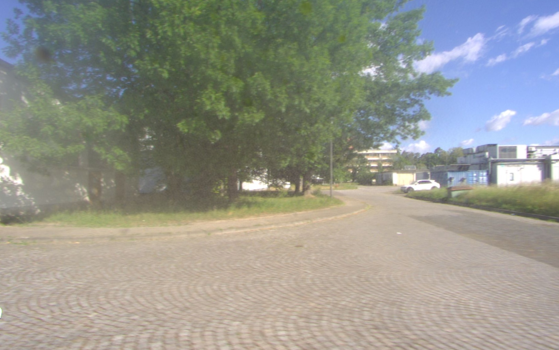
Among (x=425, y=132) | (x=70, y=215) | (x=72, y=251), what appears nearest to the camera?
(x=72, y=251)

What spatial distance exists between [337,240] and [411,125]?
18.1 m

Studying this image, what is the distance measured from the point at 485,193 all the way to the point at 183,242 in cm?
1930

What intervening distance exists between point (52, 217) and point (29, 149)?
3.23m

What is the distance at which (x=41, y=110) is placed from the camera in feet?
29.5

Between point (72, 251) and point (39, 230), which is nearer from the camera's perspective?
point (72, 251)

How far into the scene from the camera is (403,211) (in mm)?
16857

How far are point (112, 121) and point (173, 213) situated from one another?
4072mm

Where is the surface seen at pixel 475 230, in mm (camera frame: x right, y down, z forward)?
(6125, 1651, 9836)

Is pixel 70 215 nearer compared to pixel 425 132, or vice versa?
pixel 70 215

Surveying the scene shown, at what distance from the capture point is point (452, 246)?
7486 mm

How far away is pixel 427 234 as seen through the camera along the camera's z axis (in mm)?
9010

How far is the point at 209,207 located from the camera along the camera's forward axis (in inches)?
551

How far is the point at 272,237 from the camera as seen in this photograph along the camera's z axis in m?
9.17

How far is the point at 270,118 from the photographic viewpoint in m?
11.8

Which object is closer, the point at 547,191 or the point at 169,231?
the point at 169,231

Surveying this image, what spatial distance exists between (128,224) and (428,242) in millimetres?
9103

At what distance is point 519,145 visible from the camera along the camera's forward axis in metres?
39.1

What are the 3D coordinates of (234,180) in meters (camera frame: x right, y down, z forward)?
(-2.11, 0.26, 14.97)

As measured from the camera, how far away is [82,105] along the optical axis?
10.5 metres

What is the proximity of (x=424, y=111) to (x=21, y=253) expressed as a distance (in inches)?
872

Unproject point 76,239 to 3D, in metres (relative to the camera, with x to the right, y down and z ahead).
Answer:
(-5.63, 1.71, 8.92)

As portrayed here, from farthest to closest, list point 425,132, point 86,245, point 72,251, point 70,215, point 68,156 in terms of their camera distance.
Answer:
point 425,132 > point 70,215 > point 68,156 > point 86,245 > point 72,251
